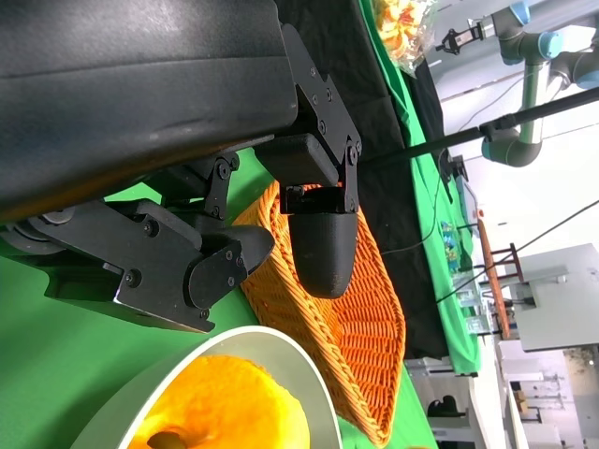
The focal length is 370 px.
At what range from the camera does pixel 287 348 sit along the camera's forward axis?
0.27 m

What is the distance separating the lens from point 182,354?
0.654 ft

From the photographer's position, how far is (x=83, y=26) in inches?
2.06

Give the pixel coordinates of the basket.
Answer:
[346, 327]

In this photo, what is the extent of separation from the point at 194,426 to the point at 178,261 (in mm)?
149

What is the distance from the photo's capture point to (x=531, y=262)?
4.999 feet

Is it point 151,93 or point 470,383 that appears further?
point 470,383

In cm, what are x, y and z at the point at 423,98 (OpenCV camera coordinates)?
(33.7, -36.4, 104.5)

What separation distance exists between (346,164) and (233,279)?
0.07m

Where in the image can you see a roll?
(225, 411)

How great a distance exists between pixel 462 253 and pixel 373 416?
2.582 ft

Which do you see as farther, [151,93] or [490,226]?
[490,226]

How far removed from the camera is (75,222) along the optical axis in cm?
7.0

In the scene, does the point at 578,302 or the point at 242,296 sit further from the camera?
the point at 578,302

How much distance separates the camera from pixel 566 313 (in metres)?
1.28

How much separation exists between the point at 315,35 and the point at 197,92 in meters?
0.78

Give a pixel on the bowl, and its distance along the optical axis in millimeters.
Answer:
(300,360), 279 millimeters

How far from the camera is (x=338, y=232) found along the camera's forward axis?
141mm

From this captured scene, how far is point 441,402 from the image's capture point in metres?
2.01

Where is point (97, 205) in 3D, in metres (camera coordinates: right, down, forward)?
(-0.043, -0.004, 0.075)
